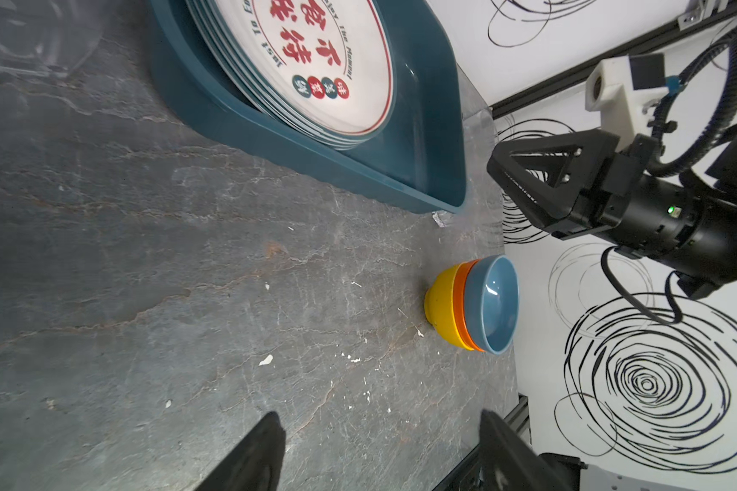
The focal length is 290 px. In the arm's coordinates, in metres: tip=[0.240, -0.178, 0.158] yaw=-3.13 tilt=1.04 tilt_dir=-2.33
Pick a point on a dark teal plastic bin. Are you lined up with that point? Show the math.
Dark teal plastic bin: pixel (403, 169)
Where the gripper would land, going straight down: (202, 373)
Offset right in the picture ≈ 0.224 m
Offset up in the picture ≈ 0.226 m
Picture right, in the arm's axes = (cos(yaw), sin(yaw)) = (cos(-3.13), sin(-3.13)) = (-1.000, -0.012)
Picture up, in the arm's axes = (-sin(yaw), cos(yaw)) = (0.012, -1.000)
Move = offset right · picture right + offset up · picture up = 0.224 · (-1.000, -0.012) + 0.226 · (0.012, -1.000) = (-0.221, -0.229) m
New position = tip + move = (0.240, -0.178) + (-0.221, -0.229) = (0.019, -0.407) m
Distance to move = √((-0.221)² + (-0.229)²) = 0.318 m
Lined up (within 0.02 m)? 0.318 ≥ 0.02, so no
